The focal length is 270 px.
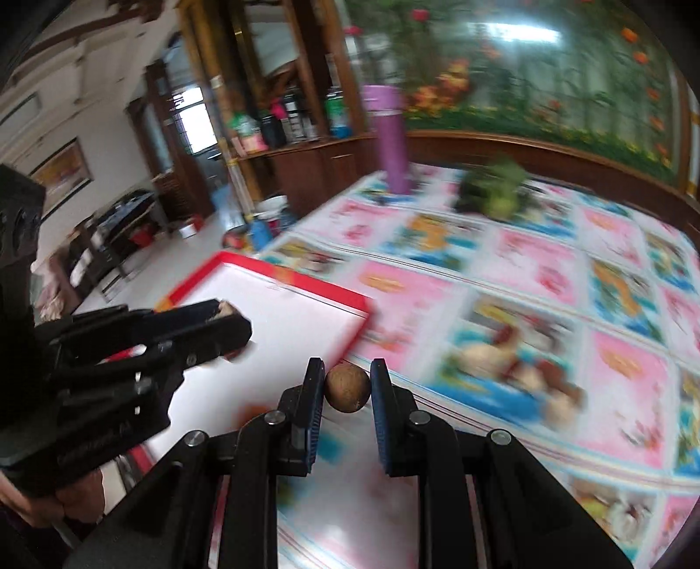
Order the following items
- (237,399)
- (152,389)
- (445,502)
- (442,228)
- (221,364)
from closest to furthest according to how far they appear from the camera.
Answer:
(445,502) → (152,389) → (237,399) → (221,364) → (442,228)

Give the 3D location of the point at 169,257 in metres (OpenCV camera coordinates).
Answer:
(-1.984, -0.431, 2.533)

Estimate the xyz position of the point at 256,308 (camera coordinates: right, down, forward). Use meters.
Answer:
(-0.109, 0.015, 0.313)

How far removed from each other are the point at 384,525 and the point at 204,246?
2.868 m

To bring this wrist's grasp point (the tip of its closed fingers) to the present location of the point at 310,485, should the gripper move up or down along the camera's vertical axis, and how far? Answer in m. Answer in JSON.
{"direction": "down", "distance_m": 0.103}

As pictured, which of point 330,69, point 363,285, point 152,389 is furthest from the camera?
point 330,69

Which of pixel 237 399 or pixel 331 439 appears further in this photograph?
pixel 237 399

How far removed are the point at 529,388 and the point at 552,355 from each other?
4.6 cm

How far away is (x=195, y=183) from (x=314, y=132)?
7.936 feet

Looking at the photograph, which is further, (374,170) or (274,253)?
(374,170)

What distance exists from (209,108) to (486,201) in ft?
7.652

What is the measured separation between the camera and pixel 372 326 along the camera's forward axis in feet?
0.885

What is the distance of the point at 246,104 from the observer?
161.3 centimetres

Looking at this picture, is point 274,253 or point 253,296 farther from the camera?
point 274,253

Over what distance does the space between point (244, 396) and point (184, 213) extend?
4.094 metres

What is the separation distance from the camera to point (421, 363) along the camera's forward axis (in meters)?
0.225

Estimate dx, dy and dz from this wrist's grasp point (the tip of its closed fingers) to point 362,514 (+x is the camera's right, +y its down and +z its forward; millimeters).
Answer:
(9, 113, 10)

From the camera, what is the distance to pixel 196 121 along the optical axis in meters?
3.548

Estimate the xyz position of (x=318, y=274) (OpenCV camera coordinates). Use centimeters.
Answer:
(-3.7, -2.9, 35.6)

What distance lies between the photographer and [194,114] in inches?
136.55

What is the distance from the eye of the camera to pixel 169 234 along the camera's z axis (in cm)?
308.1

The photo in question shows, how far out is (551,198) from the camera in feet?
1.232

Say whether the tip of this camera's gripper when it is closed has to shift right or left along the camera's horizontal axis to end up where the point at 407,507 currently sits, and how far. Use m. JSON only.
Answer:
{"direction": "right", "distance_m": 0.040}

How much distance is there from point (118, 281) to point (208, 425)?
3.689 metres

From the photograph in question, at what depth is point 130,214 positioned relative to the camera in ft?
8.155

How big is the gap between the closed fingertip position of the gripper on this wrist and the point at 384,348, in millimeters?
123

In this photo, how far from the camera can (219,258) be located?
0.380 meters
